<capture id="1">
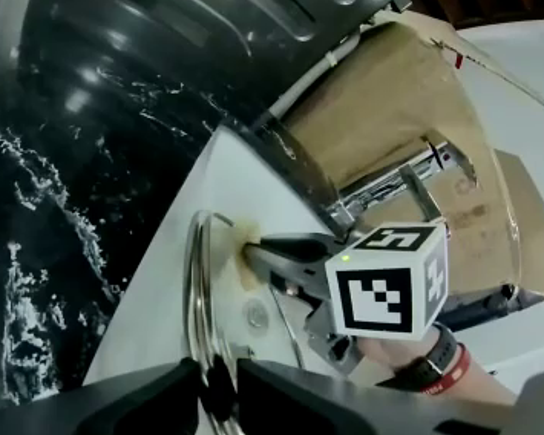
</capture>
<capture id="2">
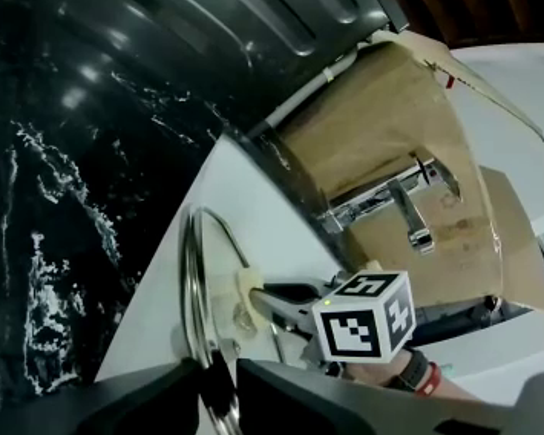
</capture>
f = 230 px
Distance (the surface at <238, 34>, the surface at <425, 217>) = 0.45 m
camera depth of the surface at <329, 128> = 0.42 m
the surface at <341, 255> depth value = 0.35 m
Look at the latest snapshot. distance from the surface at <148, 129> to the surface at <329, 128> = 0.36 m
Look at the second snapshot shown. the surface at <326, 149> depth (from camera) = 0.41 m
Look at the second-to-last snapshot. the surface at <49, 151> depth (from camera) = 0.07 m
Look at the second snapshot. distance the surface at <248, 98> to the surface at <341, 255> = 0.34 m
